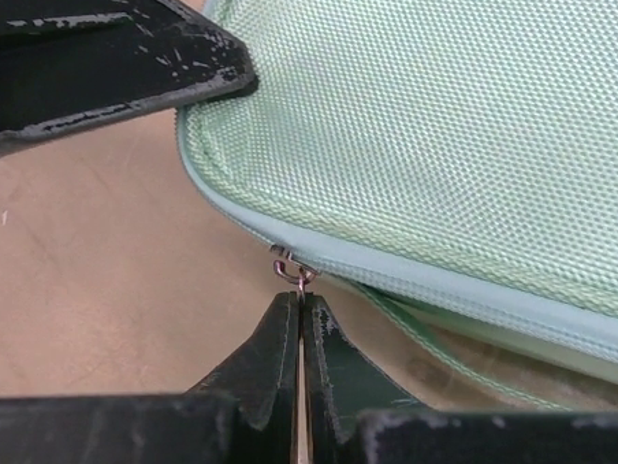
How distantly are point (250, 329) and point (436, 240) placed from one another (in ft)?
0.394

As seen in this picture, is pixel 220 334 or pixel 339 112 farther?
pixel 220 334

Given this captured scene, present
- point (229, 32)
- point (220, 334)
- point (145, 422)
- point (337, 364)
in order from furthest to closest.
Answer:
point (220, 334) → point (229, 32) → point (337, 364) → point (145, 422)

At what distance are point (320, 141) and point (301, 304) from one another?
41mm

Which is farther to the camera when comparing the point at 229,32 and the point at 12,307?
the point at 12,307

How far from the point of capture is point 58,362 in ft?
0.788

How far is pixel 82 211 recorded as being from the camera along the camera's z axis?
261mm

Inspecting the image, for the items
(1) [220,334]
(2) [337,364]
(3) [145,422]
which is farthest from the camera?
(1) [220,334]

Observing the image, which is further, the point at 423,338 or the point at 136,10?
the point at 423,338

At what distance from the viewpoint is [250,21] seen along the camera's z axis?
0.502ft

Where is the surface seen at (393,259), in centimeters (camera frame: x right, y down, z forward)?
(1.8, 0.6, 11.7)

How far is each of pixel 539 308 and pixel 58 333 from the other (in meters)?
0.214

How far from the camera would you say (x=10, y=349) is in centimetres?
24.9

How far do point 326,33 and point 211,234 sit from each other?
11.8 centimetres

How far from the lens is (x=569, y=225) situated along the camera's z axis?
0.360 feet

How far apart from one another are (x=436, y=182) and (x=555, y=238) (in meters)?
0.028

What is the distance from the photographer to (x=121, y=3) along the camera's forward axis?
132mm

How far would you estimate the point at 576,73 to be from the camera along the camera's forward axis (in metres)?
0.118

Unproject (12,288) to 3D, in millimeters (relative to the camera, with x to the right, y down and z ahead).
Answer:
(-144, 27, 259)

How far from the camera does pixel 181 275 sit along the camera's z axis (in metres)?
0.235

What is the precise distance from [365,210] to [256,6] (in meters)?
0.071

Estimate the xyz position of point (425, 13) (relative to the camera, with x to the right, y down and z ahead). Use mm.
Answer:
(29, -55, 135)

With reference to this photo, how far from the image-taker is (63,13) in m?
0.123
